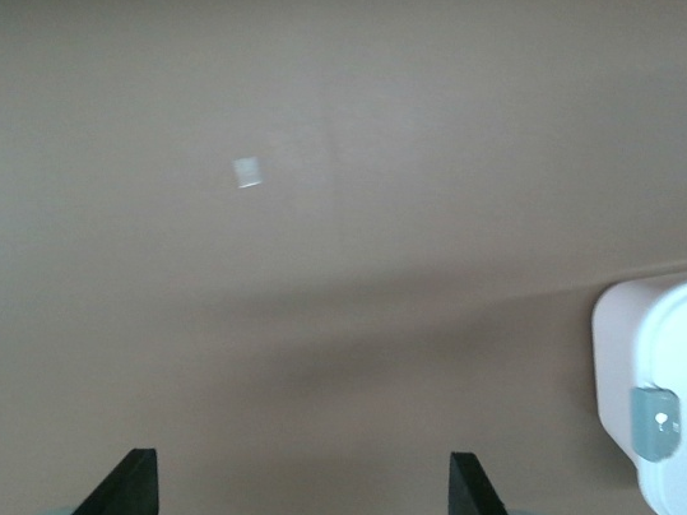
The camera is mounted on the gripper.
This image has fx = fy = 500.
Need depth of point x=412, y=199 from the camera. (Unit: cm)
54.8 centimeters
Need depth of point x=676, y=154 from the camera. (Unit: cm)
54.2 centimeters
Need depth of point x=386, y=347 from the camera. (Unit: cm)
57.0 centimeters
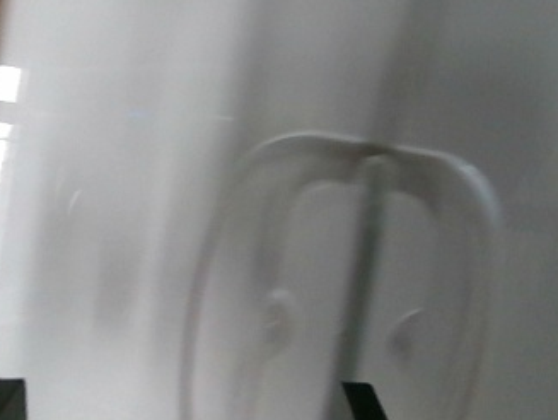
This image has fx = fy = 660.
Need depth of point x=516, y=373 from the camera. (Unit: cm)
23.5 centimeters
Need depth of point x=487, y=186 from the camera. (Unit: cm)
22.4 centimeters
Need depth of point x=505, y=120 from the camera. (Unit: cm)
22.1 centimeters
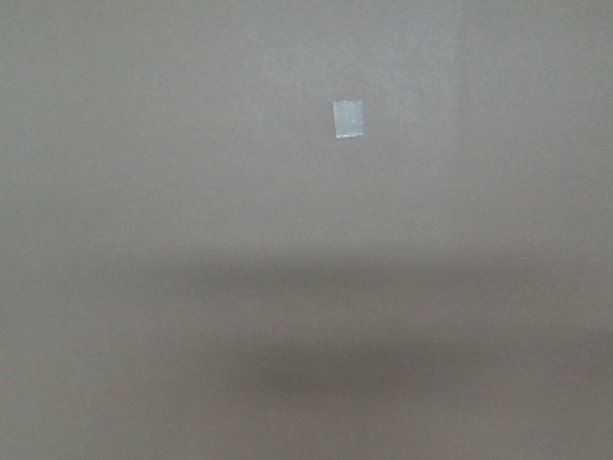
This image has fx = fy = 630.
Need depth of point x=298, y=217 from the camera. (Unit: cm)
54.8 centimeters
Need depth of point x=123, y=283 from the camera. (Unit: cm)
56.9 centimeters
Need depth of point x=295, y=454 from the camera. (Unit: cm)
57.7 centimeters
